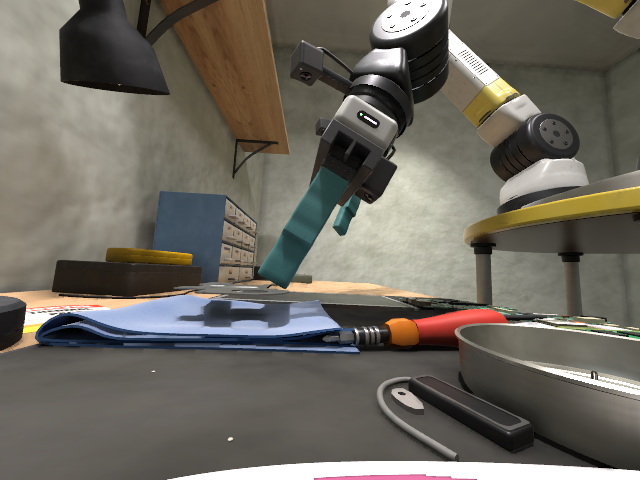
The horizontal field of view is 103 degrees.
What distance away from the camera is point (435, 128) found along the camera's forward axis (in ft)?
6.37

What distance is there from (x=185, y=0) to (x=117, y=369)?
0.80 meters

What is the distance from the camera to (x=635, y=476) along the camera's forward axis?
39 mm

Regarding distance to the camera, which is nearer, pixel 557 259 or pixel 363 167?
pixel 363 167

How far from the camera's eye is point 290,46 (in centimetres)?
196.2

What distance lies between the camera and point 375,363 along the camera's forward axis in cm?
11.6

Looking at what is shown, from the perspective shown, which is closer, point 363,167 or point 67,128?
point 363,167

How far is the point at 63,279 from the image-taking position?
1.072 feet

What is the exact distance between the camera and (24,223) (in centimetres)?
33.6

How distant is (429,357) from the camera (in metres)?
0.13

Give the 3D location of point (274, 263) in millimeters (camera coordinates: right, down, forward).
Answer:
(-34, 17, 189)

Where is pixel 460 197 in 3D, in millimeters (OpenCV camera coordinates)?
(1037, -314, 1881)

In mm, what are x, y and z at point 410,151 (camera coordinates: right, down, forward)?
(678, -663, 1910)

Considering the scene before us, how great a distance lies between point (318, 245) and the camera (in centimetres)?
179.8

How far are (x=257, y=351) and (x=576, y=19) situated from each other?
273.0 centimetres

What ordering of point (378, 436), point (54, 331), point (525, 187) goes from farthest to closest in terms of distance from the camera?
point (525, 187) > point (54, 331) > point (378, 436)

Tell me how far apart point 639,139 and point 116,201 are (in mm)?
3034

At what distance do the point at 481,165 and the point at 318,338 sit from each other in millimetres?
2239

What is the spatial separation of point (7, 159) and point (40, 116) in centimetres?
7.8

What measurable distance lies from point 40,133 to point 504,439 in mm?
551

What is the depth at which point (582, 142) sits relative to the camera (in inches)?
77.68

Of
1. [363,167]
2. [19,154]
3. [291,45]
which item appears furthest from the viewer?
[291,45]

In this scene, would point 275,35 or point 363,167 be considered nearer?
point 363,167
